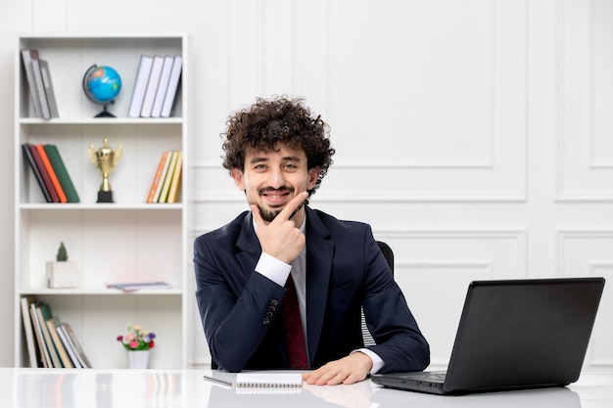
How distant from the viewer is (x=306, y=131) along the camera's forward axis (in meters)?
2.13

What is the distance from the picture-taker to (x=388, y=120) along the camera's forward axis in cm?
399

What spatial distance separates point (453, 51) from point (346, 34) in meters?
0.51

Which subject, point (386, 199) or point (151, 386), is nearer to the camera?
point (151, 386)

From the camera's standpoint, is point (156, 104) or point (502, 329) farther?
point (156, 104)

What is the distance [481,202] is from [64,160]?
196cm

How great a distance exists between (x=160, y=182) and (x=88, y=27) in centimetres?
82

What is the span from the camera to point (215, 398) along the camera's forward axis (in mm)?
1457

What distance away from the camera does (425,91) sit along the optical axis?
3992mm

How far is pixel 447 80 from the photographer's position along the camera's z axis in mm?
3992

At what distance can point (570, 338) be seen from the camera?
1570mm

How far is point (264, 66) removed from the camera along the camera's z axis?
13.0 feet

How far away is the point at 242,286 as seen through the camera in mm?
1988

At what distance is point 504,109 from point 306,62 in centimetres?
96

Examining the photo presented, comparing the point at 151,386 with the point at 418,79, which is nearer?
the point at 151,386

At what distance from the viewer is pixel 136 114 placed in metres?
3.83

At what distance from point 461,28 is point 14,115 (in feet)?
7.02

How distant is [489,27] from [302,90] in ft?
3.03

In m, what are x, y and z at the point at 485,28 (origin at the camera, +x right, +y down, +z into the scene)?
(0.84, -0.82, 3.99)

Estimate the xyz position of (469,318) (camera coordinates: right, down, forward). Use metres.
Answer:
(0.27, 0.19, 1.43)

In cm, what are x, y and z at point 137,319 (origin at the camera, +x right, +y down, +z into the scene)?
(-79, 54, 400)
